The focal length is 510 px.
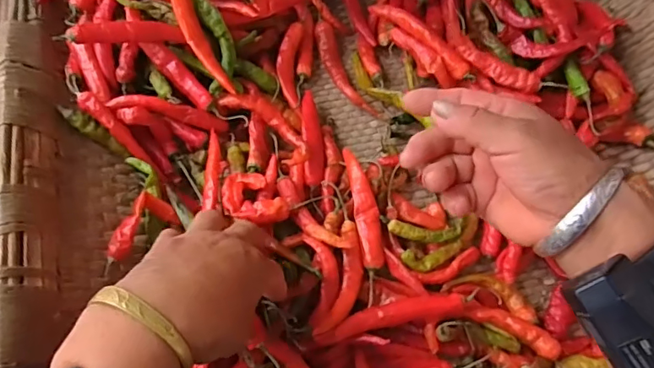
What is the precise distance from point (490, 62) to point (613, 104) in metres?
0.108

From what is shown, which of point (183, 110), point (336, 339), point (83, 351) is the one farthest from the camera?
point (183, 110)

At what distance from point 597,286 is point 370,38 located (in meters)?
0.343

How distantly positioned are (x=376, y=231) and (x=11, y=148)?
0.879 feet

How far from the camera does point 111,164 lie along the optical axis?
0.418 meters

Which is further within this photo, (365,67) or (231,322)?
(365,67)

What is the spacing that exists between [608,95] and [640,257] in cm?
24.0

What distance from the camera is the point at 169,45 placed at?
446 millimetres

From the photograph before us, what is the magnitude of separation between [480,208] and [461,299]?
0.089 m

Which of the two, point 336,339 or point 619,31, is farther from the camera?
point 619,31

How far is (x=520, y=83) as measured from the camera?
1.413ft

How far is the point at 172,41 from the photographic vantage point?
0.438 m

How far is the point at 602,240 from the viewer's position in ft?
0.843

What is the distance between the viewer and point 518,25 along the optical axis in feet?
1.462

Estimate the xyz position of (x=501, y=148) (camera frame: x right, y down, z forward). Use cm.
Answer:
(9.3, -1.9, 27.2)

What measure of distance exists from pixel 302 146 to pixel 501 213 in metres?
0.178

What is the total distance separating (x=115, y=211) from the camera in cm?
39.6

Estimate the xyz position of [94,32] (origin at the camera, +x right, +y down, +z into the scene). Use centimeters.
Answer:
(-18.3, -11.9, 40.1)

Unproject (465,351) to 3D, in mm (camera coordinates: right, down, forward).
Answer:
(102, 124, 378)

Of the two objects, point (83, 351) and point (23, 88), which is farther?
point (23, 88)

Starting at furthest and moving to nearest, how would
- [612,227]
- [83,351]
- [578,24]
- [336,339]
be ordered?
[578,24]
[336,339]
[612,227]
[83,351]

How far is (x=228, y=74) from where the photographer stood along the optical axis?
439 millimetres

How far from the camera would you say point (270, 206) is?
38.5 centimetres
